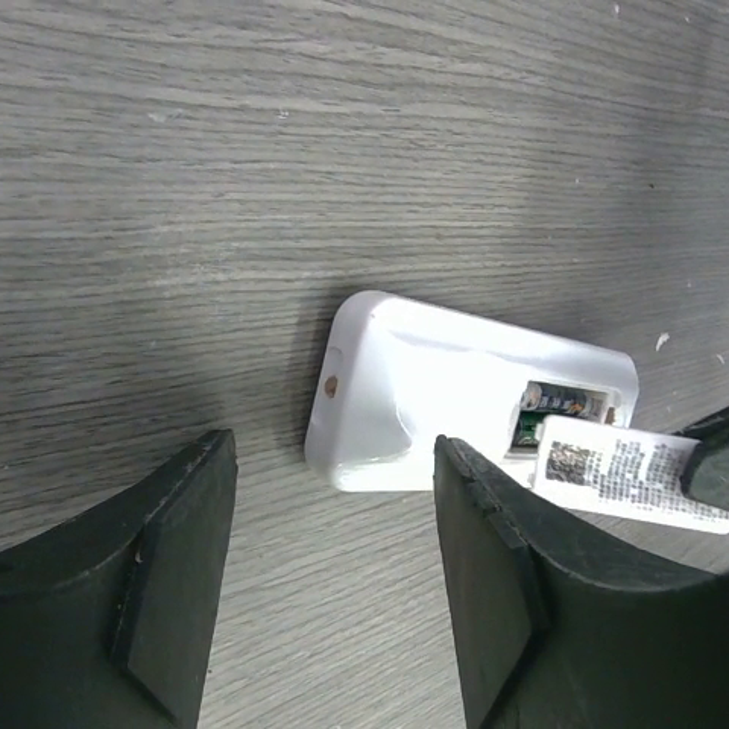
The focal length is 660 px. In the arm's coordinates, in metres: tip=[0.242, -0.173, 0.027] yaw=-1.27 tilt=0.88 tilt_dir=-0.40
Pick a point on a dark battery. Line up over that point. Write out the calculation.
Dark battery: pixel (545, 398)
Spot straight below the gripper: (327, 446)
Gap right in the image: about 0.073 m
Gap up in the image: about -0.001 m
Image right, in the arm's axes = (cos(yaw), sin(yaw)) = (cos(-1.27), sin(-1.27)) = (0.296, -0.955)
Image up, in the arm's axes = (-sin(yaw), cos(yaw)) = (0.955, 0.296)
Move = gap right * image right + gap up * image up = 0.073 * (0.296, -0.955) + (-0.001) * (0.955, 0.296) = (0.021, -0.070) m
Target = tip + move = (0.242, -0.173) + (0.021, -0.070) = (0.263, -0.243) m
Length of the move = sqrt(0.021^2 + (-0.070)^2) = 0.073 m
Already lined up (within 0.02 m)? 0.073 >= 0.02, so no
